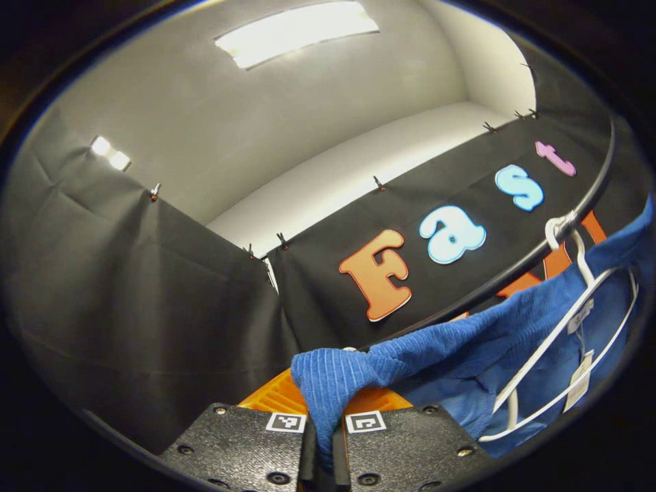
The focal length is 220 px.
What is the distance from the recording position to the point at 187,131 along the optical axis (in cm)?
121.8

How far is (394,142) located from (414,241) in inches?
55.96

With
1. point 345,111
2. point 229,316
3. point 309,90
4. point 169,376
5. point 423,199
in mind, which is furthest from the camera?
point 345,111

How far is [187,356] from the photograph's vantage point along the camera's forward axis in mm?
364

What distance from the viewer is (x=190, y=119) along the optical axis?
1134 millimetres

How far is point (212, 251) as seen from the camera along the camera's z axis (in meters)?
0.74

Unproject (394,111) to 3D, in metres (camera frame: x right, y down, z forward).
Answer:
(0.677, -1.550, 1.751)

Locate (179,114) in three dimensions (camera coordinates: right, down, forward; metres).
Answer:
(-1.101, -1.118, 1.043)

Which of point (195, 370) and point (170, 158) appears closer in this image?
point (195, 370)

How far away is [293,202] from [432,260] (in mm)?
1443

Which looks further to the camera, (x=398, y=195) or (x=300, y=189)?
(x=300, y=189)

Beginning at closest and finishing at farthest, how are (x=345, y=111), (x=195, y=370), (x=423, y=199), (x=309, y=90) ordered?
(x=195, y=370)
(x=423, y=199)
(x=309, y=90)
(x=345, y=111)

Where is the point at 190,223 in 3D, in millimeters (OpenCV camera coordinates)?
(-517, -97, 706)

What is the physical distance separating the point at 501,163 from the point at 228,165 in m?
2.03

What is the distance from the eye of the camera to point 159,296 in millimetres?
405

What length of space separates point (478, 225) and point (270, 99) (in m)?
1.69

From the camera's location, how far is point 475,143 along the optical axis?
2.553 feet

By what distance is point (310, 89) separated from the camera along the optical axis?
1.32 m

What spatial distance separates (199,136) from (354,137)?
4.821 ft

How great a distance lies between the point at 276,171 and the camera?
2044mm

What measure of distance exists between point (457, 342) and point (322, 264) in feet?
2.57

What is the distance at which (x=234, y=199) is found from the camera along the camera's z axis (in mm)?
2150

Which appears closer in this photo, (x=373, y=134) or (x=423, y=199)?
(x=423, y=199)
